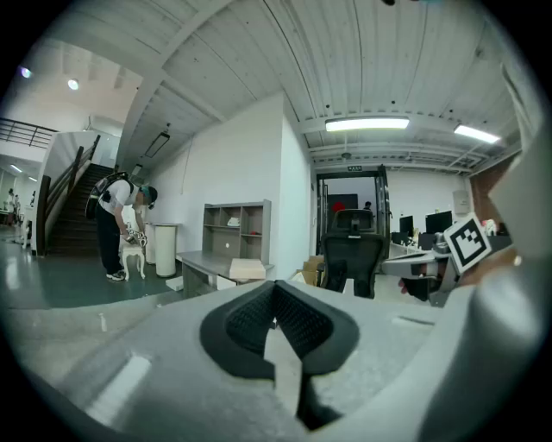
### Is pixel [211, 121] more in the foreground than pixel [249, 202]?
no

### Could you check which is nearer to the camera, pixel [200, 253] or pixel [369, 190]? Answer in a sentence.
Of pixel [200, 253] and pixel [369, 190], the one in front from the camera's view is pixel [200, 253].

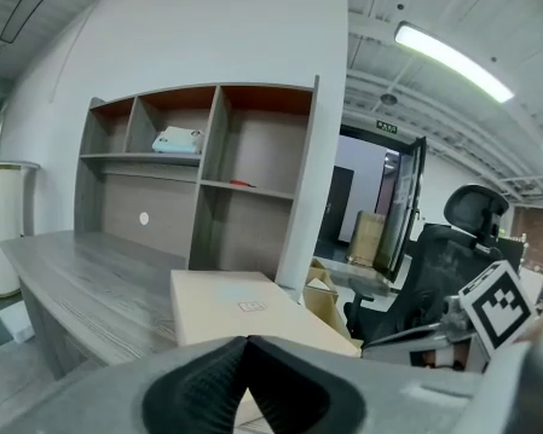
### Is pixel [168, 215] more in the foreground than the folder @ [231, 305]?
no

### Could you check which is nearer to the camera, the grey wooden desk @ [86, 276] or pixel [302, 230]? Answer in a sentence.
Of the grey wooden desk @ [86, 276] and pixel [302, 230], the one in front from the camera's view is the grey wooden desk @ [86, 276].

